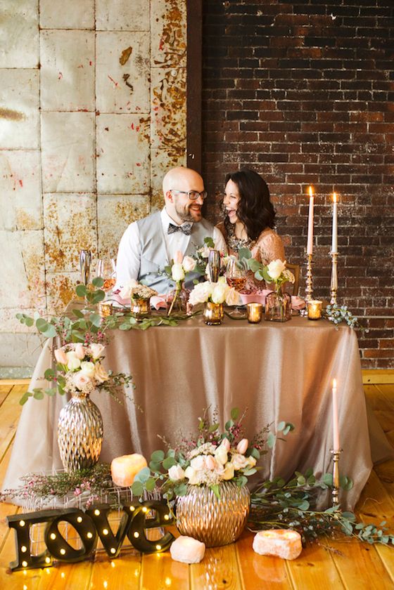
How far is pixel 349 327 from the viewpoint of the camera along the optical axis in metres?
2.98

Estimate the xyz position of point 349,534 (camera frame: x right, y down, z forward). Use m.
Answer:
(0.59, 0.92, 2.78)

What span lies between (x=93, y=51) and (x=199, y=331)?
2624 mm

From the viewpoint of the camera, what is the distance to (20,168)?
16.2 ft

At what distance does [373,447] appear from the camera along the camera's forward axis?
3.55 meters

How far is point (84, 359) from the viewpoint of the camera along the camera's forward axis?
2771 millimetres

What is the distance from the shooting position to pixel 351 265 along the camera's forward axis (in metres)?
5.17

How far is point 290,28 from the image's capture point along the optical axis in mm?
4914

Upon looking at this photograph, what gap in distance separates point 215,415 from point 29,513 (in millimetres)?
874

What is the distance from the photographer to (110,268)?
336cm

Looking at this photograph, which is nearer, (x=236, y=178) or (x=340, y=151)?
(x=236, y=178)

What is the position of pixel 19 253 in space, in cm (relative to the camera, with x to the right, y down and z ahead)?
(-124, -29, 503)

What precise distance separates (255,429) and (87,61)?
9.60ft

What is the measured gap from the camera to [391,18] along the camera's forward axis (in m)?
4.96

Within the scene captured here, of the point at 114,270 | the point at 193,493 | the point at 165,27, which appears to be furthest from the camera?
the point at 165,27

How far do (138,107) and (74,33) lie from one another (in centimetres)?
63

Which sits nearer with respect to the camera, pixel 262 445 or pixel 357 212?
pixel 262 445

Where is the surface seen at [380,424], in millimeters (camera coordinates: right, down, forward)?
(1055, 744, 4129)

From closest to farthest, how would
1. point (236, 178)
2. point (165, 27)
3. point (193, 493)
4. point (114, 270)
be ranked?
1. point (193, 493)
2. point (114, 270)
3. point (236, 178)
4. point (165, 27)

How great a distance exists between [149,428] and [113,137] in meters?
2.45

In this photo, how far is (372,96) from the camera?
5020mm

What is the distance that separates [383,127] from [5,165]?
8.64ft
